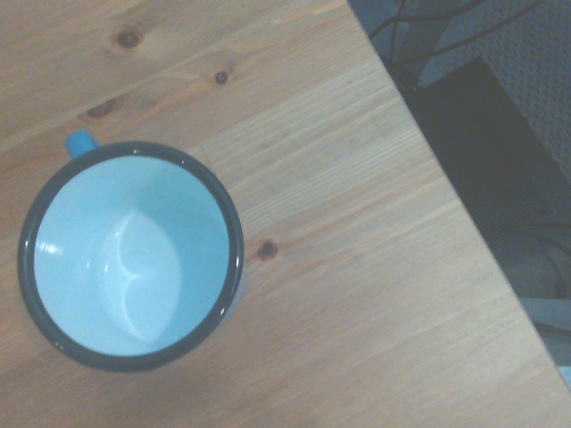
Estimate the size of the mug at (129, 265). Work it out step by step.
Real size ≈ 9.4 cm
Edge pixels: (111, 370), (151, 143)
Size in pixels = √((151 − 111)² + (370 − 143)²) = 230 px
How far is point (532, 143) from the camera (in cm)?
58.4
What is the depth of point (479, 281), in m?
0.293
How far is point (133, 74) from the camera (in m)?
0.316
